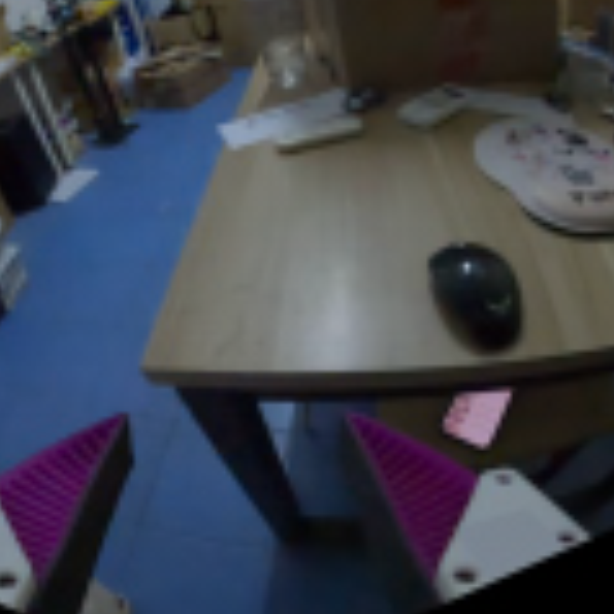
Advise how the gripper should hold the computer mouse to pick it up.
Grip it gently by its sides

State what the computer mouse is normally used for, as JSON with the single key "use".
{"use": "moving a cursor and clicking on a computer"}

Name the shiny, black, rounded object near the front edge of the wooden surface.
A computer mouse

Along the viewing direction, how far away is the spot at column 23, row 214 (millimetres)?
1981

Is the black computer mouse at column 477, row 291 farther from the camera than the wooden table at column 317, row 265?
No

